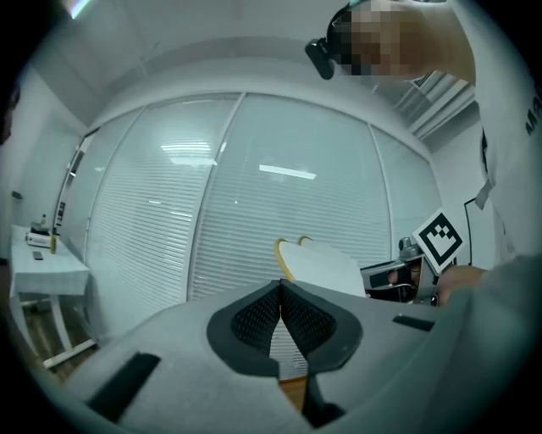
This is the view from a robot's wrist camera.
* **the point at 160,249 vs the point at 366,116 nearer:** point at 160,249
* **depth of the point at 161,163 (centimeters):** 56.7
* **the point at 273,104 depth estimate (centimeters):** 75.2
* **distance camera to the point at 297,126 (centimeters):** 71.7
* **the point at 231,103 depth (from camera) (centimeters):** 71.6
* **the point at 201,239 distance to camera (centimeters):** 52.0
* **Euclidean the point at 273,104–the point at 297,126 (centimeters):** 29.0
